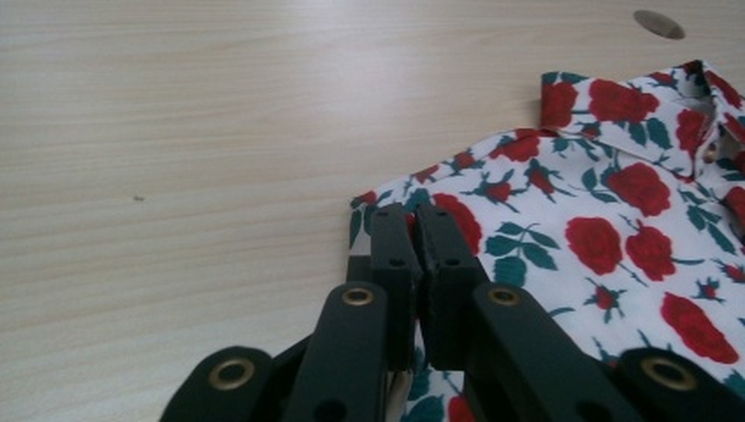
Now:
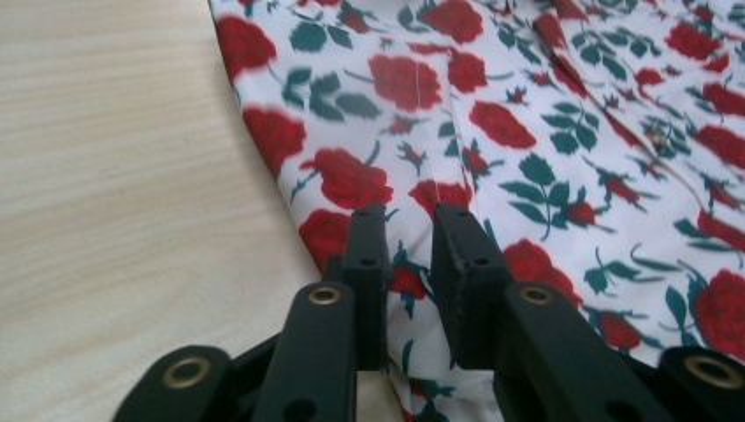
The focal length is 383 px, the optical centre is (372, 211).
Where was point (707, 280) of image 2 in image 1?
out of view
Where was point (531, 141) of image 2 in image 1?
[732, 353]
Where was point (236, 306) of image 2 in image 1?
out of view
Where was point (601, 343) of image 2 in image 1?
on the gripper
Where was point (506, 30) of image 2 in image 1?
[692, 203]
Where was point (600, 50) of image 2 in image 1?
out of view
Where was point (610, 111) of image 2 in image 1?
out of view
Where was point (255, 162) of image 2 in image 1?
hidden
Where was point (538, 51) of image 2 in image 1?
[728, 232]
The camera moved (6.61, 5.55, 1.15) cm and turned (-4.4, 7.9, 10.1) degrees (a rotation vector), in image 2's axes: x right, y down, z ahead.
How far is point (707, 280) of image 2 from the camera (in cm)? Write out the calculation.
Same point in image 1: out of view, so can't triangulate
Depth by eye ~ 15.3 cm
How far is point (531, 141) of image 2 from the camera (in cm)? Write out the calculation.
Same point in image 1: (732, 353)
Lens distortion: small
With the camera's turn undone = (732, 353) rotated by (4.4, -7.9, -10.1) degrees = (652, 255)
Disparity in x = 652 - 531 = 121 px
Pixels from centre = 652 - 372 = 280 px
Depth = (focal length * move right - pixels from centre * move ahead) / disparity = (383 * 6.61 - 280 * 1.15) / 121 = (2531.63 - 322) / 121 = 2209.63 / 121 = 18.3 cm
